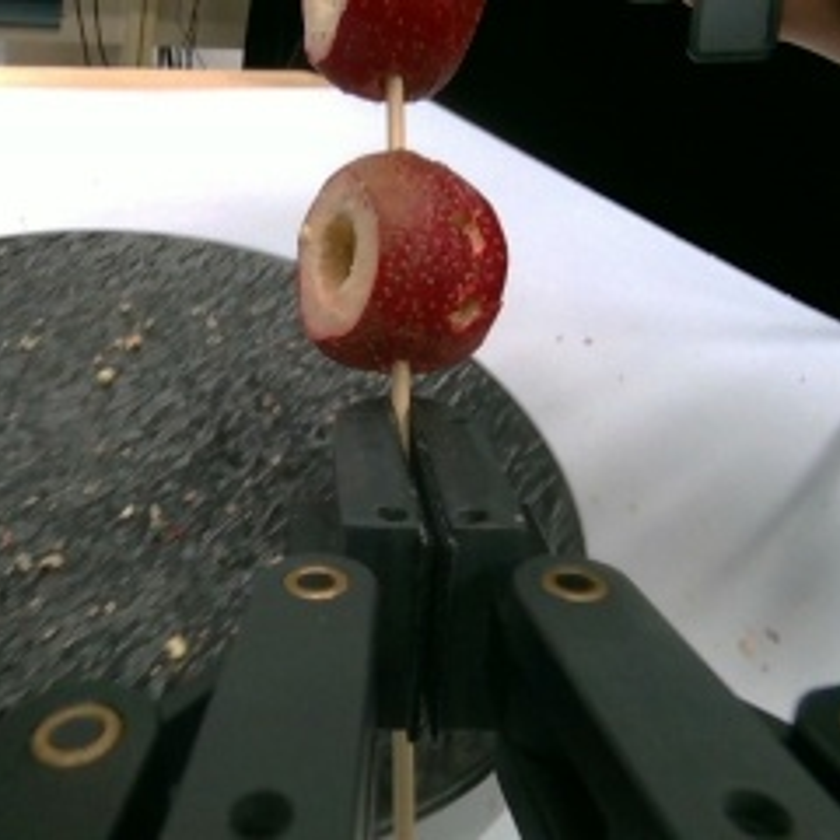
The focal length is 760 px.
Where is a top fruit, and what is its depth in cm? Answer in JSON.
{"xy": [376, 40], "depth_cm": 10.4}
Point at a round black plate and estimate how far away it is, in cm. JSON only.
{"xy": [5, 456], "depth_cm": 18.8}
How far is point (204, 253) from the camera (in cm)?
27.0
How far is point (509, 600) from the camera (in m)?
0.073
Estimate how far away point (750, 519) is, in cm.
26.1
